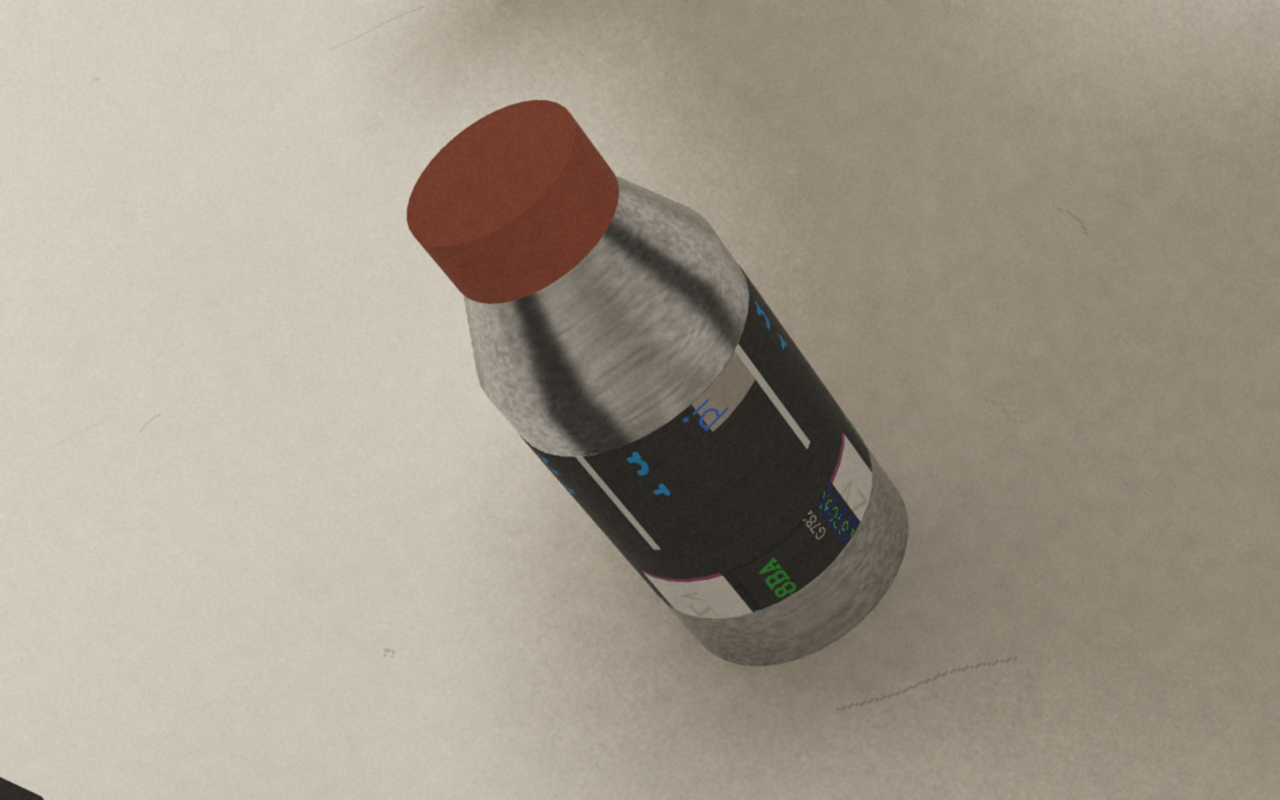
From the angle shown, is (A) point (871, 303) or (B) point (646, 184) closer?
(A) point (871, 303)

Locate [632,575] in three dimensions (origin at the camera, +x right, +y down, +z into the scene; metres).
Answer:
(-0.001, 0.033, 0.408)

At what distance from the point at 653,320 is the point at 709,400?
0.056ft

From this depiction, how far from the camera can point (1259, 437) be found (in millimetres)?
353

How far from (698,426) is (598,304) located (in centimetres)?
2.7

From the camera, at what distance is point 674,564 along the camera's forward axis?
35.8 cm

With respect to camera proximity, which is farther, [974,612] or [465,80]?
[465,80]

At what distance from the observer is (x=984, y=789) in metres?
0.34

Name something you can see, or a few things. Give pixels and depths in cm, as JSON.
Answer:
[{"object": "bottle", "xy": [659, 388], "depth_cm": 33.1}]

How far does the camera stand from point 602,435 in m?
0.34

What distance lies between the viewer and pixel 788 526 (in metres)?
0.35

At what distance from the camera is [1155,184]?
404 mm

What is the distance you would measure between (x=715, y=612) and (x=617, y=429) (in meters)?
0.05

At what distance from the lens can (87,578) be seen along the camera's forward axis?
1.645 feet

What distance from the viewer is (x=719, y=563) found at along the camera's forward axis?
14.01 inches

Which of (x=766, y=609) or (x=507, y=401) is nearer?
(x=507, y=401)

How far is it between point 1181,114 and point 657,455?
140mm

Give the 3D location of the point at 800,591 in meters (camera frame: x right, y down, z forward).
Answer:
(0.027, 0.032, 0.363)
